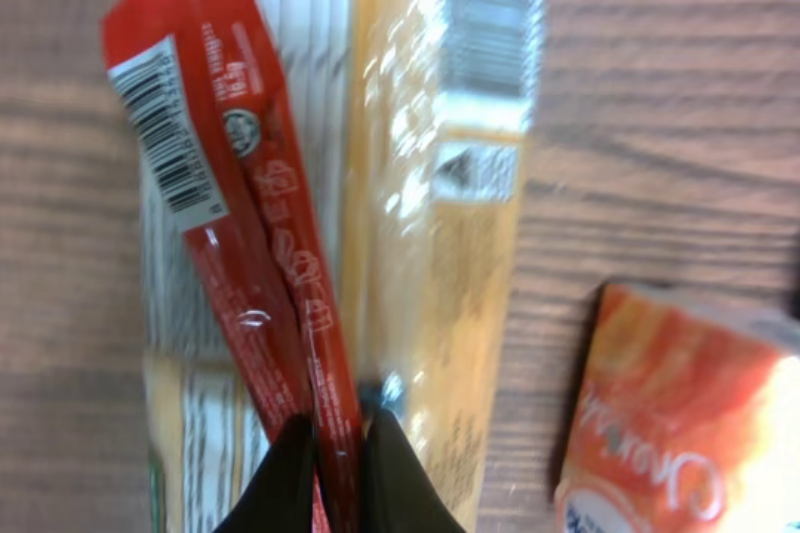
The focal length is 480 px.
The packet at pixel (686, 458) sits 7.6 cm from the gripper's fingertips.
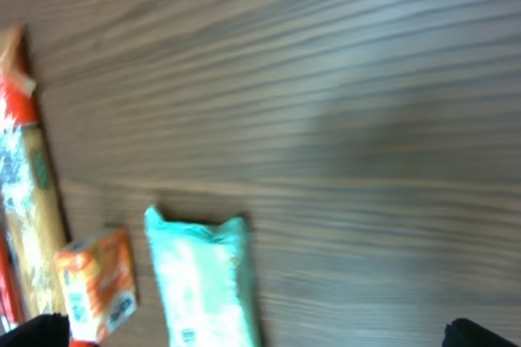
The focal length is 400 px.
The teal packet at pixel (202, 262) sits 18.1 cm from the gripper's fingertips.
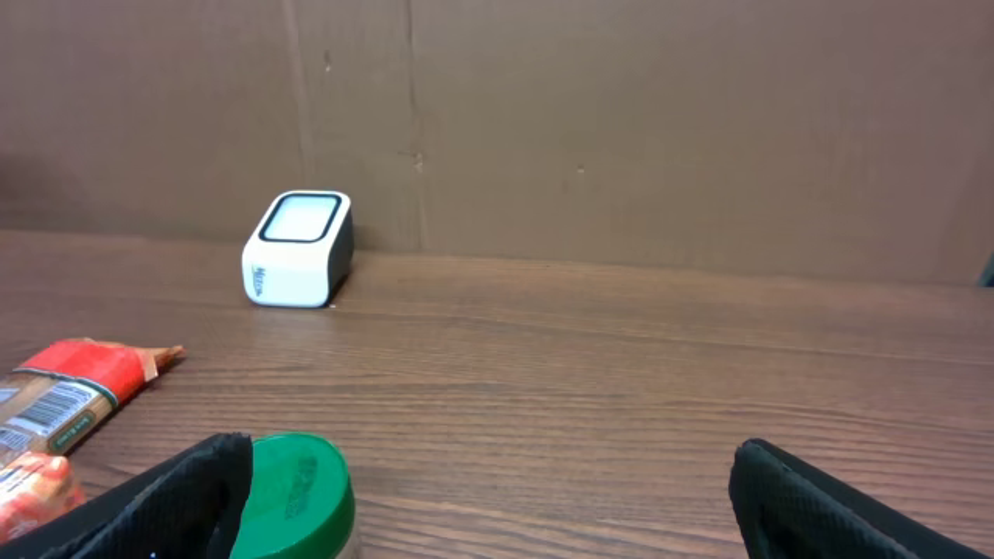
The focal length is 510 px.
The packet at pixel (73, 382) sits 39.9 cm from the gripper's fingertips.
